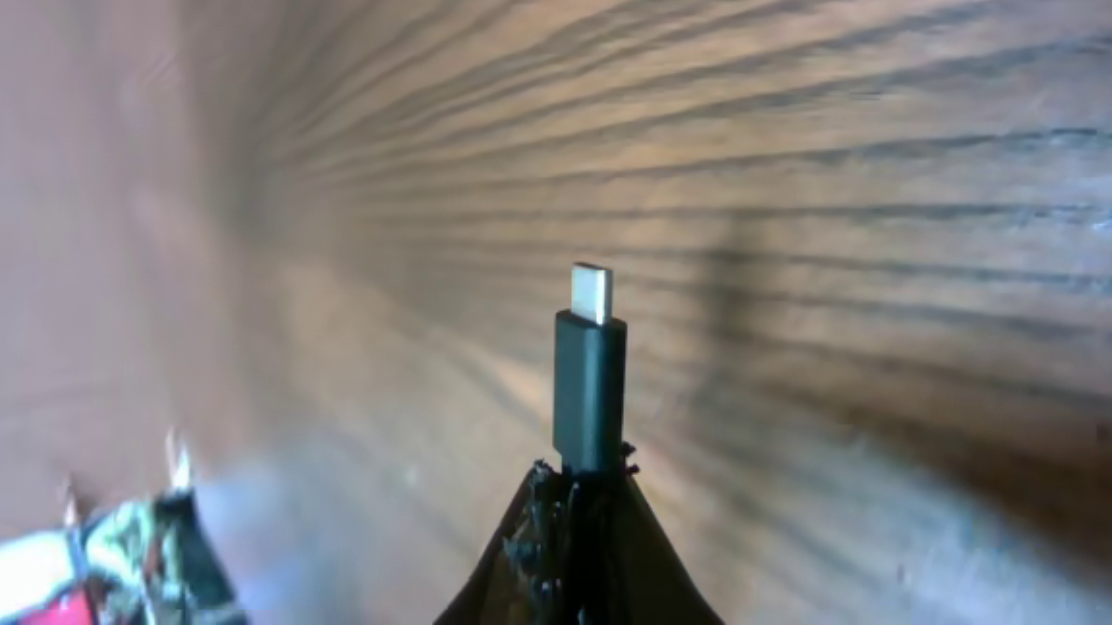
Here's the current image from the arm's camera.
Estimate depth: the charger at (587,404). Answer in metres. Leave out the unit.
0.086

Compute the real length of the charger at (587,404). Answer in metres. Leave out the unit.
0.028

